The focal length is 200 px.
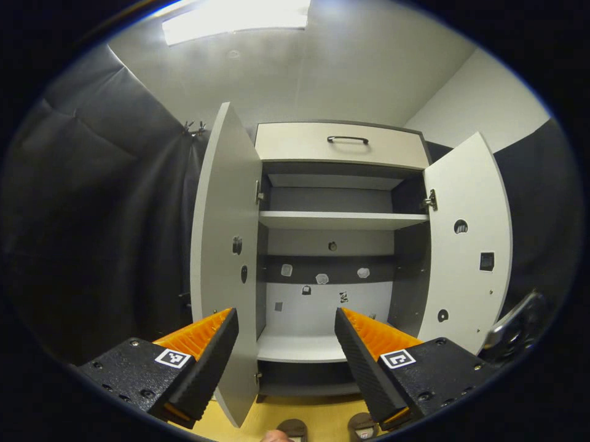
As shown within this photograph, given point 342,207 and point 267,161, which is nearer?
point 267,161

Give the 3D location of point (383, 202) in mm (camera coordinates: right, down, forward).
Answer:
(338, -81, 697)

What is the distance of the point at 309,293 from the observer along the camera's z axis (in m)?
0.640

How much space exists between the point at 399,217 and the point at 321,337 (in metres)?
0.497

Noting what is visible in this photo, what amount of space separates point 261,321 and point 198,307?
0.448m

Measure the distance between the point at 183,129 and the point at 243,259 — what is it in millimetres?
922

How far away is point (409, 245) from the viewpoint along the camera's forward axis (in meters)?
0.545

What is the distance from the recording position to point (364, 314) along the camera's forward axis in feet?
2.049

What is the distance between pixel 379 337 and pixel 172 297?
0.889 meters

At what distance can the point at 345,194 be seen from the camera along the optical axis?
704 mm

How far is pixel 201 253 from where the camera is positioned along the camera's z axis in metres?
0.205

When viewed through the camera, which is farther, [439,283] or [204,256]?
[439,283]

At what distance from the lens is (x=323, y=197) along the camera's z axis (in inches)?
27.79

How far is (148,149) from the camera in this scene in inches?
23.30

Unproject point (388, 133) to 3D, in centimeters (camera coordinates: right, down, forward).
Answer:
(30.1, -31.6, 51.9)

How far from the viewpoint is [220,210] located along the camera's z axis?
0.872ft

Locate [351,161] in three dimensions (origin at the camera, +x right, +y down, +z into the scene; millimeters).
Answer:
(153, -182, 497)

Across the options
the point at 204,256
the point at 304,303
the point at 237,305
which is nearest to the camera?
the point at 204,256

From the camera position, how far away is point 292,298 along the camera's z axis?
0.640 m

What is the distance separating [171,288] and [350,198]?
85.8 centimetres

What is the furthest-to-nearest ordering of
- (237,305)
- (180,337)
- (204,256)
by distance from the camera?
(237,305) > (204,256) > (180,337)

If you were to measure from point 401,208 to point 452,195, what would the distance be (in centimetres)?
26.5

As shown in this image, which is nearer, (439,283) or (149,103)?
(439,283)
